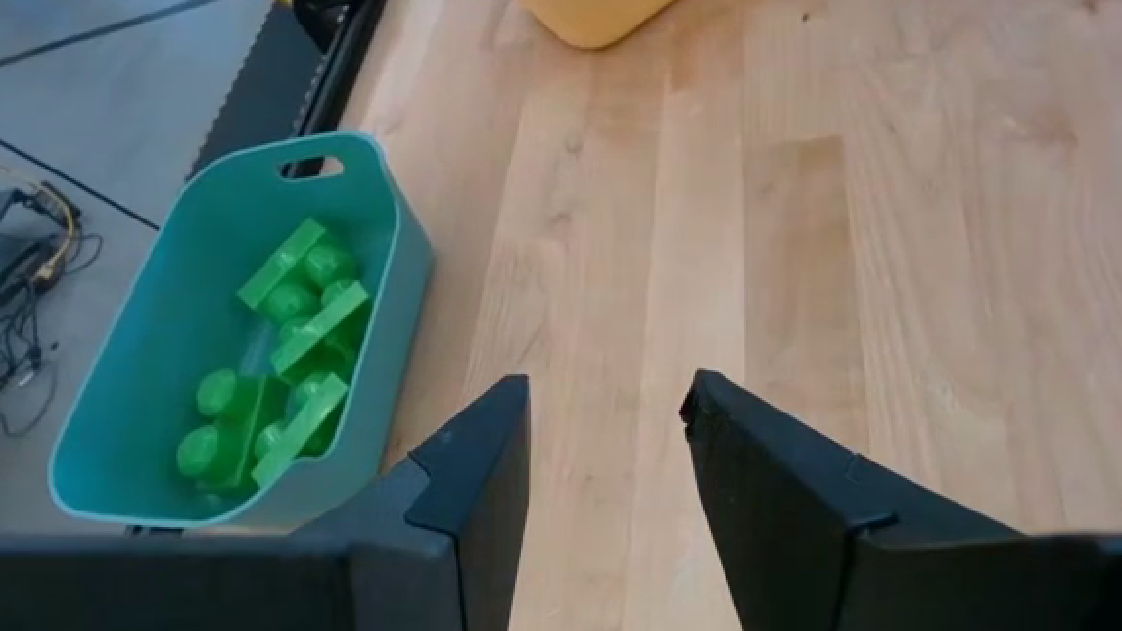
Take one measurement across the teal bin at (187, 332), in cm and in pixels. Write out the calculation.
Actual size ≈ 15.1 cm
Opposite edges: (127, 301), (402, 372)
Apparent size = √((402 − 127)² + (372 − 301)²) = 284 px
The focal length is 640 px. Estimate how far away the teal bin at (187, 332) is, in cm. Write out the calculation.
Depth = focal length × actual size / apparent size = 640 × 15.1 / 284 = 34.0 cm
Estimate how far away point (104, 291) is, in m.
1.96
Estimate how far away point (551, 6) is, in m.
0.39
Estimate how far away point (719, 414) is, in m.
0.09
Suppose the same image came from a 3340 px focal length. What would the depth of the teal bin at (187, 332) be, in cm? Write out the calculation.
Depth = focal length × actual size / apparent size = 3340 × 15.1 / 284 = 177.6 cm
